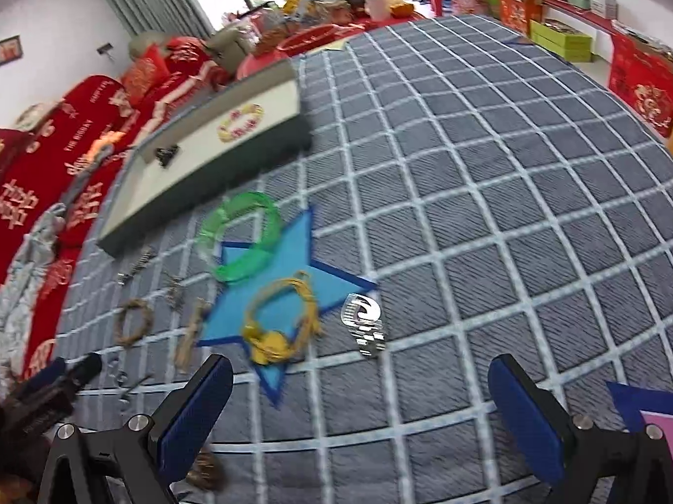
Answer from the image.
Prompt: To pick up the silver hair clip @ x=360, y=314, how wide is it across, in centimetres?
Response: 1.9cm

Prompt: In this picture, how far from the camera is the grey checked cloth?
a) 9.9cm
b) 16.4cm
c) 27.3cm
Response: b

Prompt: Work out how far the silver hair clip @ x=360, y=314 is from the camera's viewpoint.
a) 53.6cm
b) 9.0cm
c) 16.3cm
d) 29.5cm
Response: c

